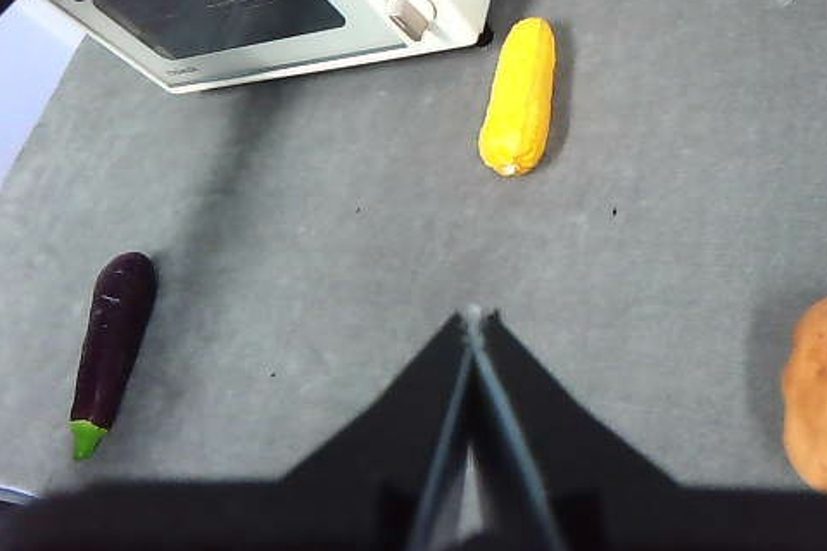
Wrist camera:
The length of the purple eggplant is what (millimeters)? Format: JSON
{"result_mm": 162}

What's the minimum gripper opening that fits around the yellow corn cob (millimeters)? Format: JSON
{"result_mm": 45}

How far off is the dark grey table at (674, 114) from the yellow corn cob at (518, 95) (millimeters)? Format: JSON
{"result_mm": 104}

